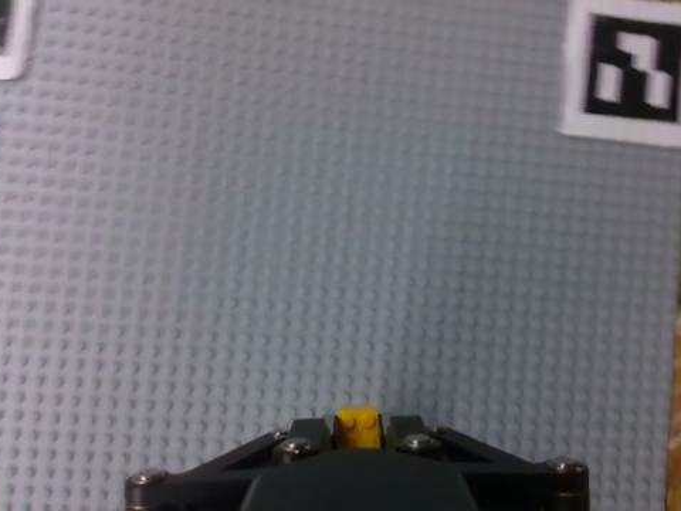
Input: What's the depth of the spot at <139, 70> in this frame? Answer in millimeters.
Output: 299 mm
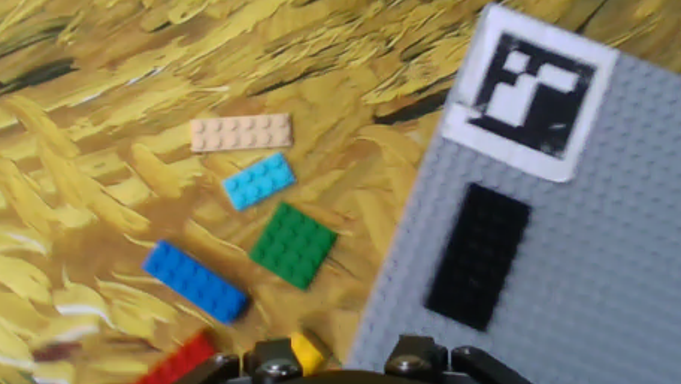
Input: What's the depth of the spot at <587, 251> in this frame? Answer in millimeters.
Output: 322 mm
